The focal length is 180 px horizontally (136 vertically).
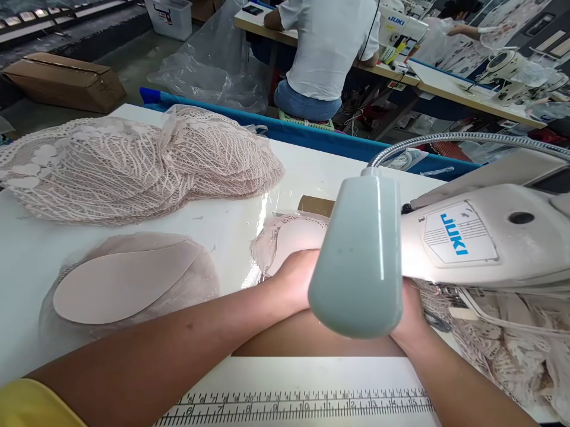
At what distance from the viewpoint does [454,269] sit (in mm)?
120

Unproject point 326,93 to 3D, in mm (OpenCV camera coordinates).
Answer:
(196, -737, 856)

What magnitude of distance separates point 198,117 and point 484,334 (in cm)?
54.8

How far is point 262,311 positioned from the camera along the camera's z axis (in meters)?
0.174

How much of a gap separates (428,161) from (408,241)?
1.969ft

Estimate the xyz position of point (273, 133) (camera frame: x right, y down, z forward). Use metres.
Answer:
(-0.030, -0.276, 0.485)

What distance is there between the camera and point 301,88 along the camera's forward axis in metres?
0.847

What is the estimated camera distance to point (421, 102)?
1.271 metres

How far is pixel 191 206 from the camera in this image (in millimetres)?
271

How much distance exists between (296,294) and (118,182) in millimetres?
247

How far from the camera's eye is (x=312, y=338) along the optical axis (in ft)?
0.671

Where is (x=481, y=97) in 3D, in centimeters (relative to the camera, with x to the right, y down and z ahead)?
(129.9, -100.8, 120.4)

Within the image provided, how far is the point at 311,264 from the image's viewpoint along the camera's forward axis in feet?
0.690

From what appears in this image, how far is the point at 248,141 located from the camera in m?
0.289

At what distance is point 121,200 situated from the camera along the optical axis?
21.7 centimetres
